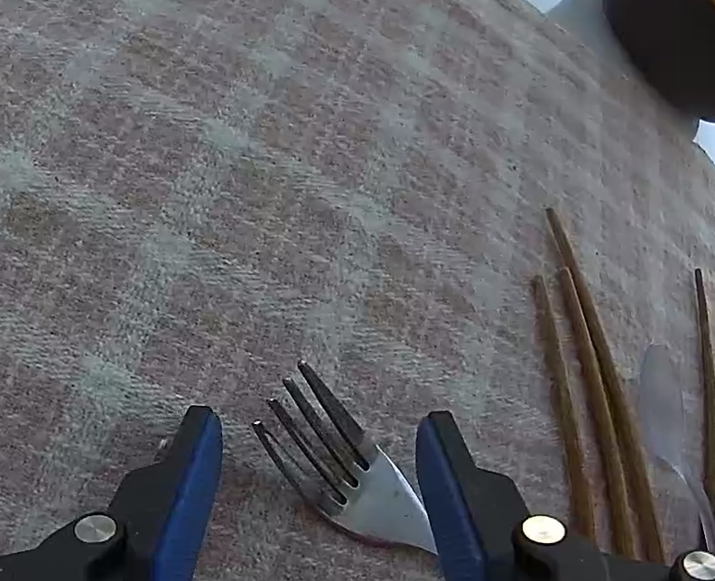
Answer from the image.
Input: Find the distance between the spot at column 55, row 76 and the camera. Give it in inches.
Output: 5.4
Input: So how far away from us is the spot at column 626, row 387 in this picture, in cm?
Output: 20.2
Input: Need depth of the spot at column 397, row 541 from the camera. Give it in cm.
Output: 14.0
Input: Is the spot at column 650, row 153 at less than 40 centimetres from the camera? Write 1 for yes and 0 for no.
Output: 1
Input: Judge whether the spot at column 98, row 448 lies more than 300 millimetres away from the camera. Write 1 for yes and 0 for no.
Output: 0
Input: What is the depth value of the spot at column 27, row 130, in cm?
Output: 12.8
